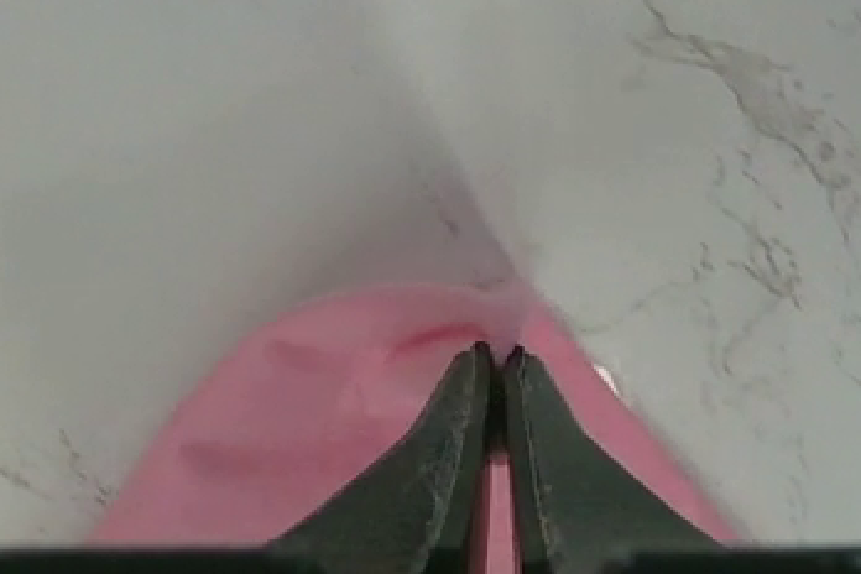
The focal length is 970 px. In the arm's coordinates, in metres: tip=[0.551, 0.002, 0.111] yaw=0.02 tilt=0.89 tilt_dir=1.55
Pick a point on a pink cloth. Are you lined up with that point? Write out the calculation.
Pink cloth: at (312, 397)
Spot straight below the gripper: (480, 337)
Error right in the picture ≈ -0.041 m
Error up in the picture ≈ -0.014 m
Picture right, in the arm's axes = (cos(yaw), sin(yaw)) = (cos(0.02), sin(0.02)) = (1.000, 0.020)
Picture up, in the arm's axes = (-sin(yaw), cos(yaw)) = (-0.020, 1.000)
Move = error right × picture right + error up × picture up = -0.041 × (1.000, 0.020) + (-0.014) × (-0.020, 1.000) = (-0.041, -0.015) m
New position = tip + move = (0.551, 0.002) + (-0.041, -0.015) = (0.510, -0.013) m
Distance to move = √((-0.041)² + (-0.015)²) = 0.044 m
Lined up (within 0.02 m)? 0.044 ≥ 0.02, so no
